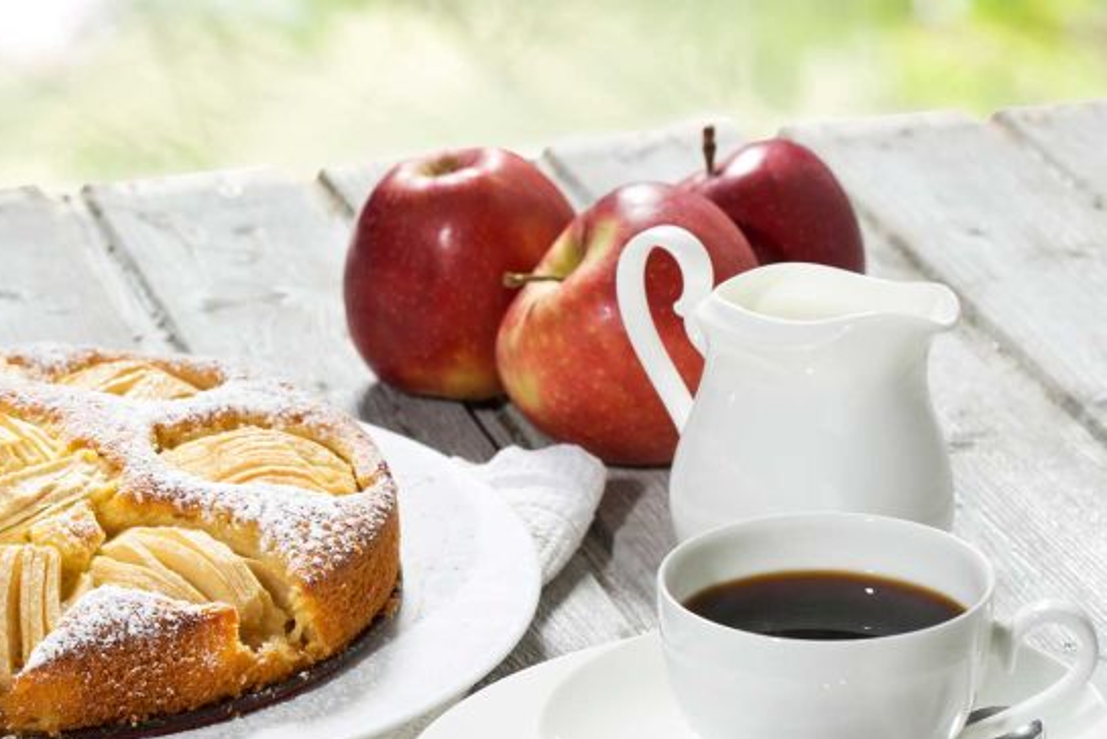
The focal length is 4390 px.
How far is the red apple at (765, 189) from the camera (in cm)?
156.0
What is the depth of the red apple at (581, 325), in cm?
149.7
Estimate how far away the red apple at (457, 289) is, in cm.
156.1
